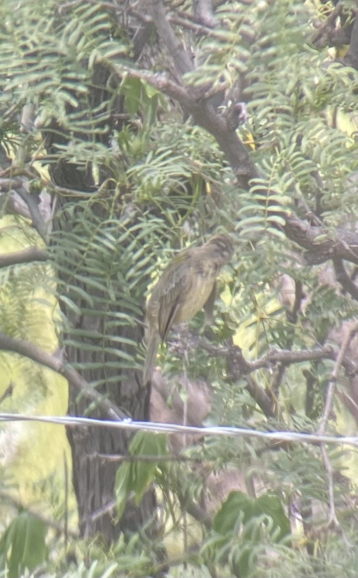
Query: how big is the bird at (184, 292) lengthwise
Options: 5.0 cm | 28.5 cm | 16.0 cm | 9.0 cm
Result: 16.0 cm
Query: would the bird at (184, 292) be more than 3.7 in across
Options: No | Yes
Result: No
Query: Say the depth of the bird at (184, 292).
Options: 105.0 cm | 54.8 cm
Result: 105.0 cm
